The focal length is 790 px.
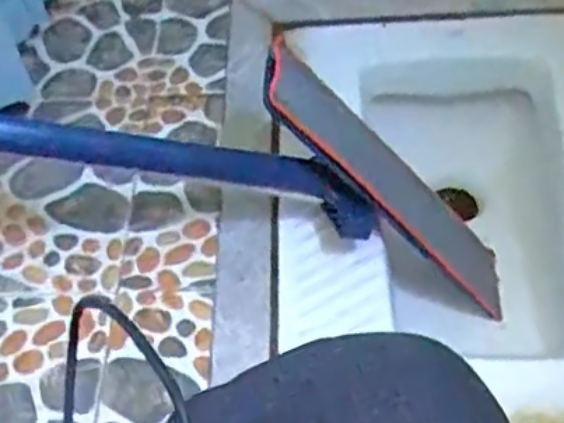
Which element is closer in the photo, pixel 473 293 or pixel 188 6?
pixel 473 293

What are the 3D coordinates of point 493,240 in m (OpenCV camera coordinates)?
(0.315, 0.043, 1.184)

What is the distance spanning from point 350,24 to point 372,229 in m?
0.396

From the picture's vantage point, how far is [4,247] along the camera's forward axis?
947mm

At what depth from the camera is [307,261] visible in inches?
36.12

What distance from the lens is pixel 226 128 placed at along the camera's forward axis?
1.098 meters

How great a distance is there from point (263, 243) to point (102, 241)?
0.193m

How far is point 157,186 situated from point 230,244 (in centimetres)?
12.5

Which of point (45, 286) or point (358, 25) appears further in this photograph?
point (358, 25)

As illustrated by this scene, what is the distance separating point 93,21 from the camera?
1133 mm

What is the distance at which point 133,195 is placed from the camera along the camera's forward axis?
0.985 meters

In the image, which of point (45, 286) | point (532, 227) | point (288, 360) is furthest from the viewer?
point (532, 227)

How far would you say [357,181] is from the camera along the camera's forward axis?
899 millimetres

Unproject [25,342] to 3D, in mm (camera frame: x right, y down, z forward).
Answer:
(-278, 142, 858)

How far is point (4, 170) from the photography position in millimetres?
1003

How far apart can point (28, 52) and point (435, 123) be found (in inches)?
23.92

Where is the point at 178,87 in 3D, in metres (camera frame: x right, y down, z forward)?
(-0.142, -0.170, 1.095)

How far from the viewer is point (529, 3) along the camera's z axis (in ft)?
3.864

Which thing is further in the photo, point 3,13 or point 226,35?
point 226,35

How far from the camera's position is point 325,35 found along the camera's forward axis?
3.820 ft

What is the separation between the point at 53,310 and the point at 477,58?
2.303 ft

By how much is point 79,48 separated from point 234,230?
400 millimetres

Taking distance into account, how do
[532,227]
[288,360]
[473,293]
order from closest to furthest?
1. [288,360]
2. [473,293]
3. [532,227]
